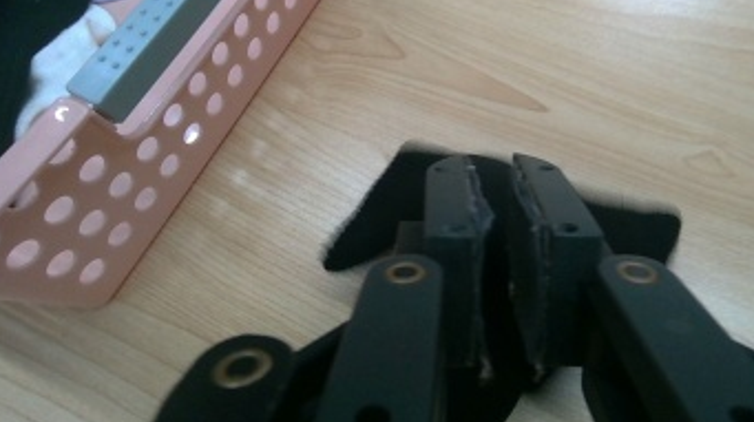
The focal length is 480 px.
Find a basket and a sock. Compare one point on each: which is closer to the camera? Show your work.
Basket: at (85, 186), depth ≈ 15.0 cm
Sock: at (60, 60), depth ≈ 21.8 cm
Compare the depths: 15.0 < 21.8
Closer: basket
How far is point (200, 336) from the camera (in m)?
0.184
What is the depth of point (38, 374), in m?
0.179
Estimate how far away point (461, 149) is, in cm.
21.3
